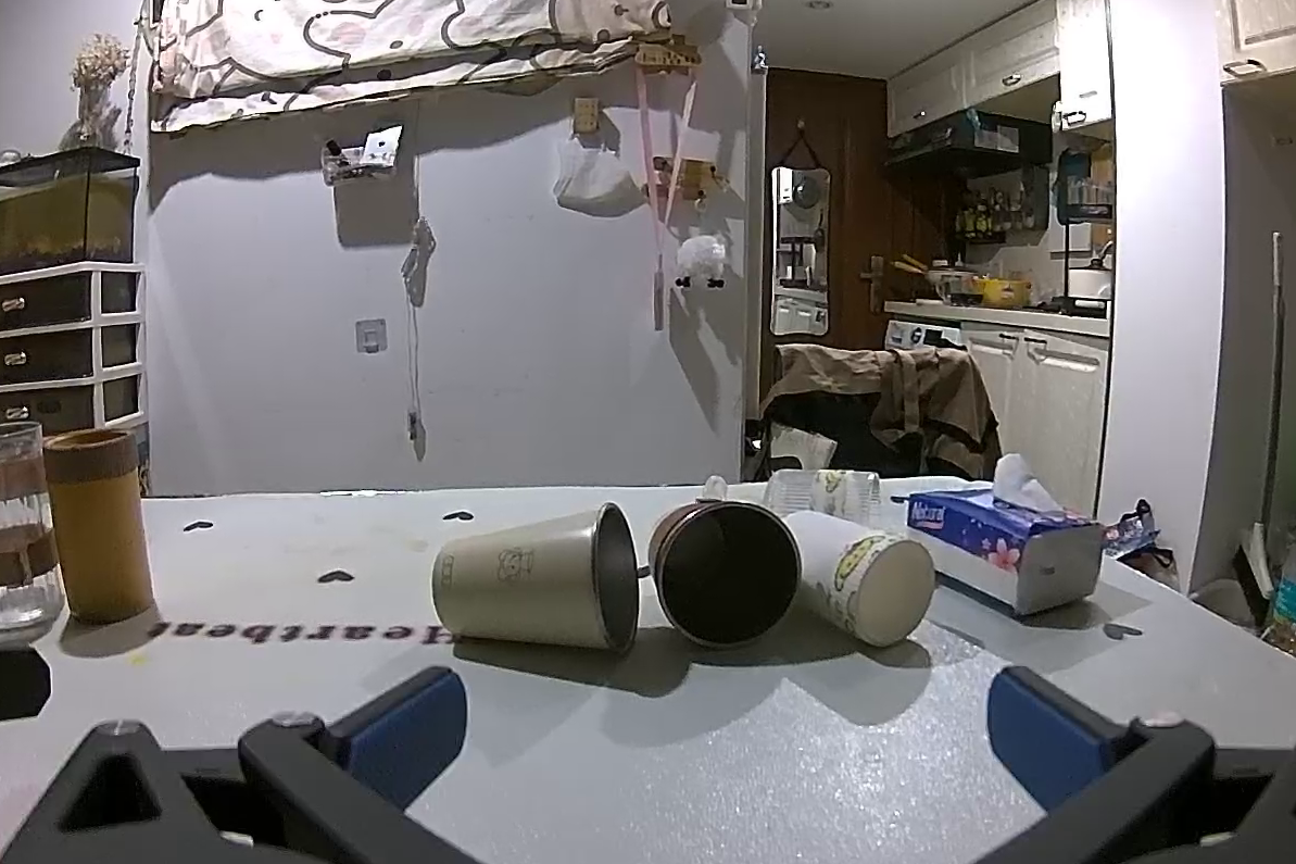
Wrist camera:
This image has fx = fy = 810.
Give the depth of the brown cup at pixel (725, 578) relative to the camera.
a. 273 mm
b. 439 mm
b.
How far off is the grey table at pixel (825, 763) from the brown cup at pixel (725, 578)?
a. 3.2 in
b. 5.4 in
b.
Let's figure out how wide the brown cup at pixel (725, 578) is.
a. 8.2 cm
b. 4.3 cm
a.
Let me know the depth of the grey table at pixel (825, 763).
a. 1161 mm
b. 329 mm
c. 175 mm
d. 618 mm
b.
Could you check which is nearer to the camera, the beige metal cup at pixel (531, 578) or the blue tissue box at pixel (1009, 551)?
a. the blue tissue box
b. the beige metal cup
b.
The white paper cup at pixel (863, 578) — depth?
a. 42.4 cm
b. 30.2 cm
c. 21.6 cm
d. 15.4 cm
a.
